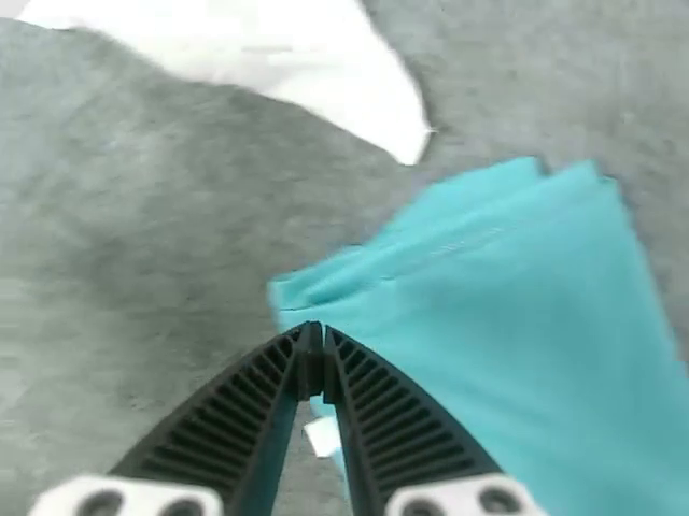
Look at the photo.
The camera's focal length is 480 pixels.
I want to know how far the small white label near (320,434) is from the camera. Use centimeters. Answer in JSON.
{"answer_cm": 21.5}
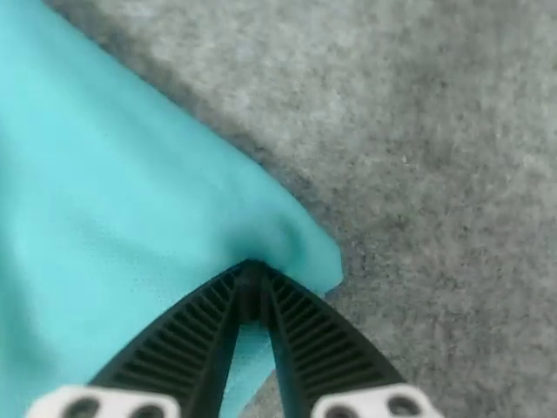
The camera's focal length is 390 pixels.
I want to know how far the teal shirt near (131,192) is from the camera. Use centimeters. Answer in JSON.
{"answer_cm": 12.1}
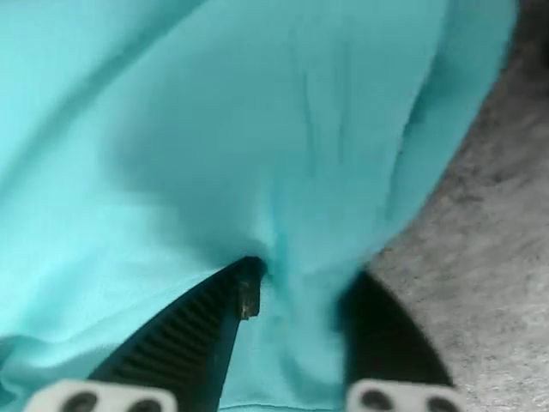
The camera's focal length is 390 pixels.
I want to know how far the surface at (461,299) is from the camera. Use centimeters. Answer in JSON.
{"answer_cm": 12.8}
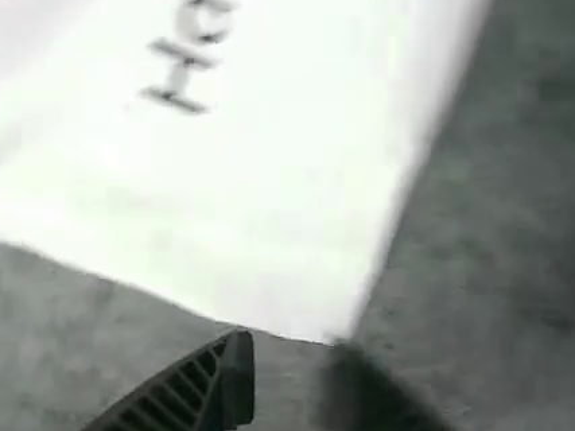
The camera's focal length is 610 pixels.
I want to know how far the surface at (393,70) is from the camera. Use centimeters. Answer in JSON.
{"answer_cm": 18.1}
